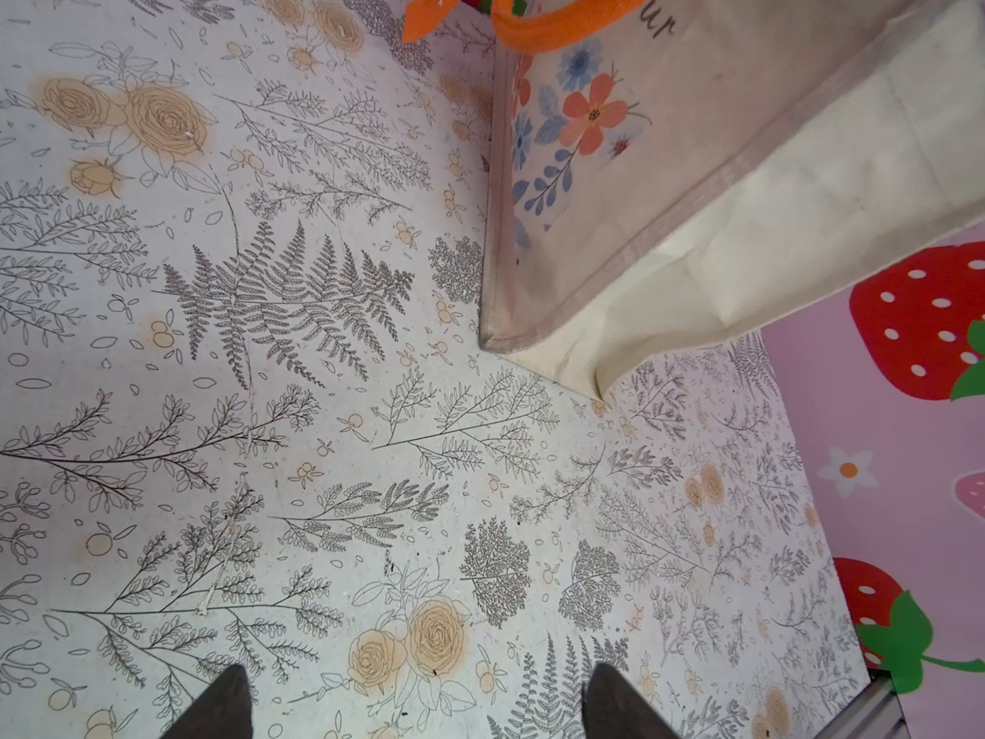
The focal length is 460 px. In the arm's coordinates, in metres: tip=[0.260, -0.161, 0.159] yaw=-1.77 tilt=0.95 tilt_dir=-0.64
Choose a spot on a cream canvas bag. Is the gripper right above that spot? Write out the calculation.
Cream canvas bag: at (636, 211)
Where the gripper would land: (263, 639)
Gap right in the picture ≈ 0.148 m
Gap up in the picture ≈ 0.204 m
Picture right, in the arm's axes = (cos(yaw), sin(yaw)) = (cos(-1.77), sin(-1.77)) = (-0.198, -0.980)
Picture up, in the arm's axes = (-sin(yaw), cos(yaw)) = (0.980, -0.198)
Move = gap right × picture right + gap up × picture up = 0.148 × (-0.198, -0.980) + 0.204 × (0.980, -0.198) = (0.171, -0.185) m
Goal = tip + move = (0.260, -0.161) + (0.171, -0.185) = (0.431, -0.346) m
Distance to move = √(0.171² + (-0.185)²) = 0.252 m
Lined up (within 0.02 m)? 0.252 ≥ 0.02, so no
